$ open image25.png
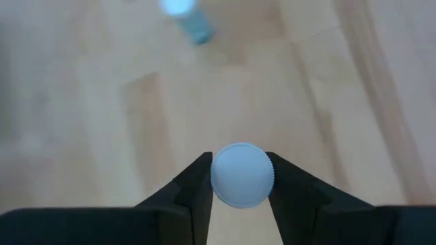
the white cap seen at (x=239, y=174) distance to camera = 0.091 metres.
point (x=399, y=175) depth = 0.183 metres.
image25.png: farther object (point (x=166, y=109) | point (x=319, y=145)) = Point (x=166, y=109).
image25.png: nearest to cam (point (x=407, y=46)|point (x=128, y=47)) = Point (x=407, y=46).
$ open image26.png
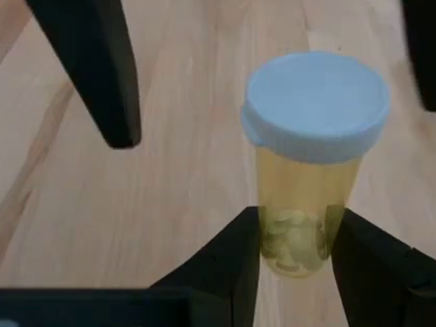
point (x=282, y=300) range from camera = 0.186 metres.
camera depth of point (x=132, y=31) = 0.285 metres.
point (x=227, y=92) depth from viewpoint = 0.270 metres.
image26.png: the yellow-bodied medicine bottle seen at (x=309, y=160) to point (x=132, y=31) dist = 0.268 metres.
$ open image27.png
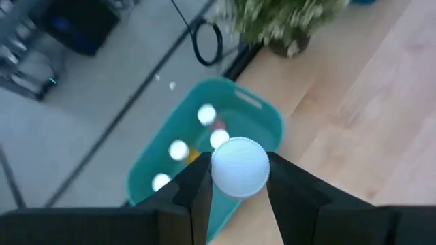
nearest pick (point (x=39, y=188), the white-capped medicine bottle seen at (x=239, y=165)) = The white-capped medicine bottle seen at (x=239, y=165).
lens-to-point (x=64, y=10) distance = 1.613 metres.
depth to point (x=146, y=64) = 1.729 metres.
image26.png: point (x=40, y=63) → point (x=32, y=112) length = 0.044 metres.
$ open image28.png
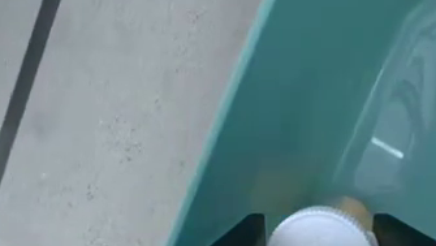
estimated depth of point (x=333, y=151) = 0.153 metres.
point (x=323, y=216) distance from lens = 0.093 metres.
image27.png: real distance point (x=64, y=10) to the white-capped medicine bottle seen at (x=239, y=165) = 2.097 metres.
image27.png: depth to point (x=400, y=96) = 0.286 metres.
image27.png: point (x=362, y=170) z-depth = 0.273 metres.
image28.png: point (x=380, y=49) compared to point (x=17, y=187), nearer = Point (x=380, y=49).
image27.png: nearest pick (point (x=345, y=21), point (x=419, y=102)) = Point (x=419, y=102).
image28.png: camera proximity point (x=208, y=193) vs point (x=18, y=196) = Point (x=208, y=193).
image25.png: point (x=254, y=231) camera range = 0.204 metres.
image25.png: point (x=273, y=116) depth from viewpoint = 0.207 metres.
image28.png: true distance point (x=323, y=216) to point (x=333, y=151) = 0.064 metres.
